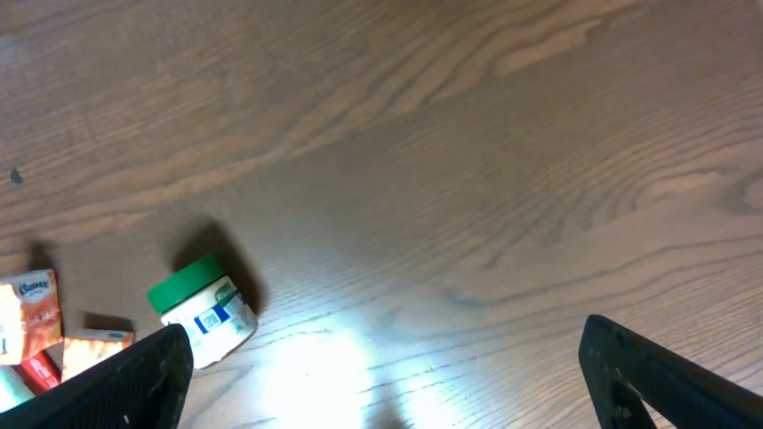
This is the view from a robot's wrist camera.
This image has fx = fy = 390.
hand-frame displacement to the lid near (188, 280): 6.5 inches to the left; 4.8 inches down; 8.1 inches forward
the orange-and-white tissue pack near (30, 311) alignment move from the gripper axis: 12.5 inches to the left; 6.1 inches down
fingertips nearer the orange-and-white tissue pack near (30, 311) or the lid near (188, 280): the lid
